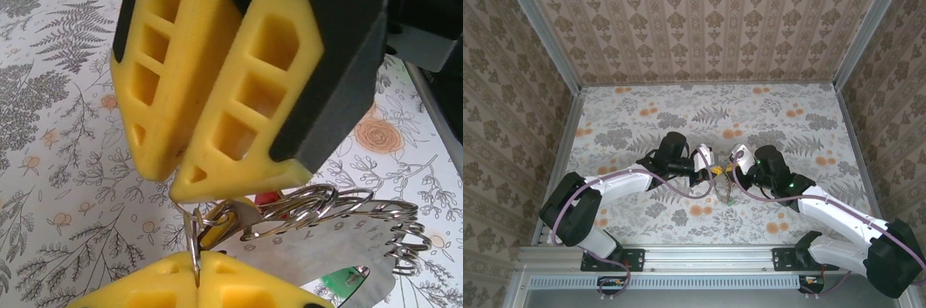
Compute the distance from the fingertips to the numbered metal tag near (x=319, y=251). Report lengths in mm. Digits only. 53
